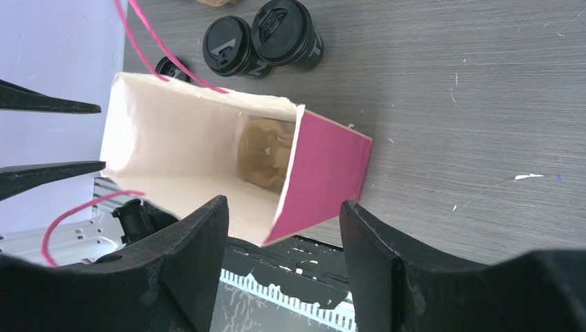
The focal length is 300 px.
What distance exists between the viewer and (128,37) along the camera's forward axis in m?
0.715

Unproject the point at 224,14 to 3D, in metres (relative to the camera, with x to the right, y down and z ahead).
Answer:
(-0.126, -0.301, 0.575)

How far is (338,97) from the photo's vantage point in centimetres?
47.2

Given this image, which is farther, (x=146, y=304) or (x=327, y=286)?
(x=327, y=286)

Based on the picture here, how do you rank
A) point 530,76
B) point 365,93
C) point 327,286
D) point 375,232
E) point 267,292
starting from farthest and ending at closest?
1. point 267,292
2. point 327,286
3. point 365,93
4. point 530,76
5. point 375,232

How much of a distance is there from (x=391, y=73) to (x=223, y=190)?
292 millimetres

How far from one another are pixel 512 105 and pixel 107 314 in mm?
453

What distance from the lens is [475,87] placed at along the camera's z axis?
0.385 meters

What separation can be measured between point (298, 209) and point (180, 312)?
0.171 meters

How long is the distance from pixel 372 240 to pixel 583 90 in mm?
407

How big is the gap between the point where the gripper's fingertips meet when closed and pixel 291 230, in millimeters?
109

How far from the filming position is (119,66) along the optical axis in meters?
0.761

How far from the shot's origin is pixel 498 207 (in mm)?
376

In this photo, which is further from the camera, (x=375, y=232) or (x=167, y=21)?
(x=167, y=21)

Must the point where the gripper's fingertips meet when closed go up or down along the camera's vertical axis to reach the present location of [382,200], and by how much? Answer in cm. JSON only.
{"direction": "down", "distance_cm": 2.8}

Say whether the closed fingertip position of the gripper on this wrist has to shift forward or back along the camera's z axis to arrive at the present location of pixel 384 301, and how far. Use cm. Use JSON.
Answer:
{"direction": "back", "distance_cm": 6.7}

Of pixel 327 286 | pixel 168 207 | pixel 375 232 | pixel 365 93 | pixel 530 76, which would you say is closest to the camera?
pixel 375 232

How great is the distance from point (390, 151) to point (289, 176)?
0.875 feet

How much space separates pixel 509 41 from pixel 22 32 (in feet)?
2.832

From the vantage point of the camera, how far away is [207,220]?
0.113 meters

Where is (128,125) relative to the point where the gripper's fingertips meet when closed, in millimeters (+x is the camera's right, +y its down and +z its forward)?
(-175, -67, 179)

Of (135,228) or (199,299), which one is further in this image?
(135,228)

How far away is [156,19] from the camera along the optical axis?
2.183 ft

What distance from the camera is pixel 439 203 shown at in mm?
408

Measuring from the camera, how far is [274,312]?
1.750 ft

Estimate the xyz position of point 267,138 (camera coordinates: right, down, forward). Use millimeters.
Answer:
(-37, -51, 495)

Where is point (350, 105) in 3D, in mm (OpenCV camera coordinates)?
(94, -100, 464)
